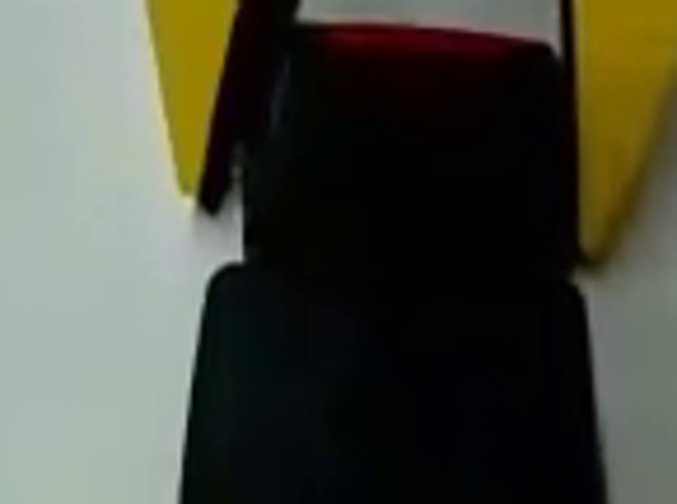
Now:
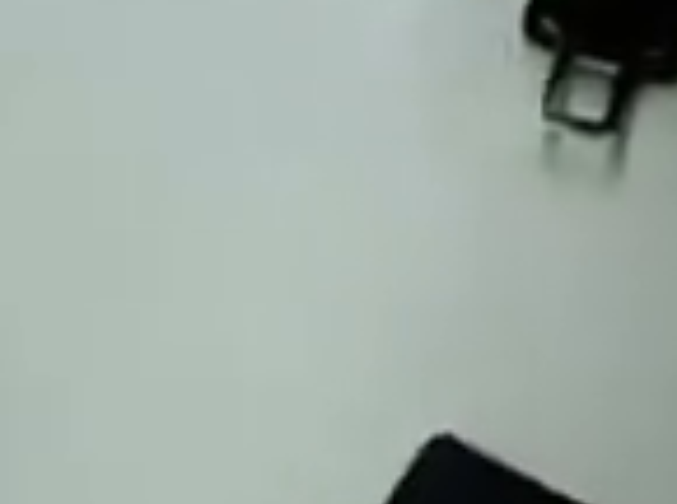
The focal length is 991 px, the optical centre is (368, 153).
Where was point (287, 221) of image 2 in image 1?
[64, 105]
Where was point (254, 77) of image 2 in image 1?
out of view
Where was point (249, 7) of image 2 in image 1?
out of view
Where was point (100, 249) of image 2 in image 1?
out of view
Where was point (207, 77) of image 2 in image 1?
out of view
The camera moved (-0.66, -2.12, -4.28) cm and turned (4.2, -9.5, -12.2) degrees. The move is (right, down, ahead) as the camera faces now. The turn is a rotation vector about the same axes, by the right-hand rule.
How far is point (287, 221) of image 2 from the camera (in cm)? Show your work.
In image 1: (64, 105)
Lens distortion: too large to triangulate
Depth: about 24.3 cm
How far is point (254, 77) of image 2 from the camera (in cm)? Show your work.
In image 1: out of view, so can't triangulate
Depth: about 28.1 cm
